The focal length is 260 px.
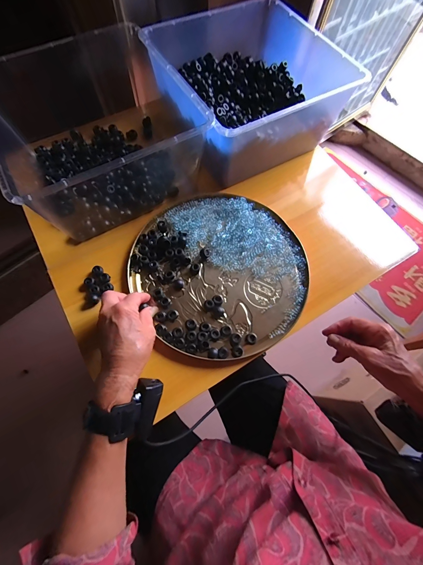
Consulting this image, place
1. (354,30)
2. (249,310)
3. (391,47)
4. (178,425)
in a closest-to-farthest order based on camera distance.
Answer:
(249,310) → (178,425) → (354,30) → (391,47)

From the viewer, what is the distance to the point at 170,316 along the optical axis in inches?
15.55

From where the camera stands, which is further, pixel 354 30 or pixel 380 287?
pixel 380 287

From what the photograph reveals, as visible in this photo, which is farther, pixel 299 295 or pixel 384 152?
pixel 384 152

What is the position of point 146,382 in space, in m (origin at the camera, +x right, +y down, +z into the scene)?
(-0.086, 0.130, 0.336)

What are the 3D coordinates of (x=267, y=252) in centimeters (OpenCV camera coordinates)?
(9.8, -5.3, 44.6)

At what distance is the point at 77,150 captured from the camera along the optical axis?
51.3 cm

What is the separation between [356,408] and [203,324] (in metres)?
0.45

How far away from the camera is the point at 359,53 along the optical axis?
83.0cm

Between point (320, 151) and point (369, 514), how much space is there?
24.54 inches

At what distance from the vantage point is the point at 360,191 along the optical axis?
0.53 meters

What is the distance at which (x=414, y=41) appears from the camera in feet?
5.96

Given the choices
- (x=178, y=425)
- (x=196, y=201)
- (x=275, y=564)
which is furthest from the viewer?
(x=178, y=425)

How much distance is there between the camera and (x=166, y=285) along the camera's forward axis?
426mm

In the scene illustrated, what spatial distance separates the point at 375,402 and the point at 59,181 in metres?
0.78

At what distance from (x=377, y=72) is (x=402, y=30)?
0.14m

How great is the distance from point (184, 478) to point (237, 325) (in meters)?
0.28

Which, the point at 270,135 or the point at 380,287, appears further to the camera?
the point at 380,287

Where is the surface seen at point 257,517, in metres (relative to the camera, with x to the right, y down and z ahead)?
(0.058, 0.293, 0.320)

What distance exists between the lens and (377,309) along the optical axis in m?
0.96

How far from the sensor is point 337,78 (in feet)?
2.32

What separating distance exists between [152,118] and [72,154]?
0.623 feet

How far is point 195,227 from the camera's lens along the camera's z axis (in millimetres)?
453
